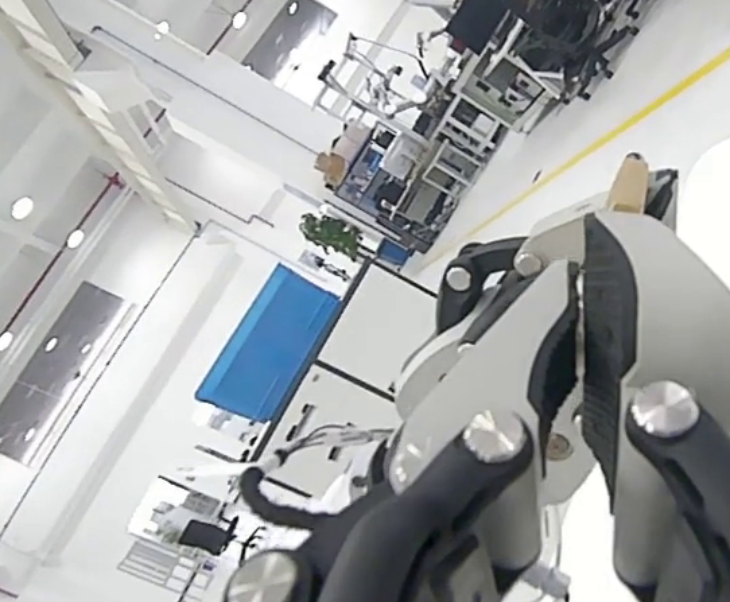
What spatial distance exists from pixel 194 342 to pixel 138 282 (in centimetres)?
78.3

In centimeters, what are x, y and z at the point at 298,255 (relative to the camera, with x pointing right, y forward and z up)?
(-57.3, 664.4, 45.8)

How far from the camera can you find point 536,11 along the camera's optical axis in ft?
12.479

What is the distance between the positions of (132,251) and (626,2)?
4.928 m

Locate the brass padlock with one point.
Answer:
(633, 182)

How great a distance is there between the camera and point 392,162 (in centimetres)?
571.2

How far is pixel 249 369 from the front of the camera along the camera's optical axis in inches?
85.01

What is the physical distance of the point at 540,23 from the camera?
3.822 m

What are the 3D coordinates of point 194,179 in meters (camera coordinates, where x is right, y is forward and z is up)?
(-1.544, 6.704, 1.171)

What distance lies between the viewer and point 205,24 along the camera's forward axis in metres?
6.277

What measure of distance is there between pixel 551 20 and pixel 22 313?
5202 mm

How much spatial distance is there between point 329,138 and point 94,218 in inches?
98.79

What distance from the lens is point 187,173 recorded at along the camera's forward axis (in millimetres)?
6706

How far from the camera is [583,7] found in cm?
383.3

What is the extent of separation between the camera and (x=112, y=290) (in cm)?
659.6
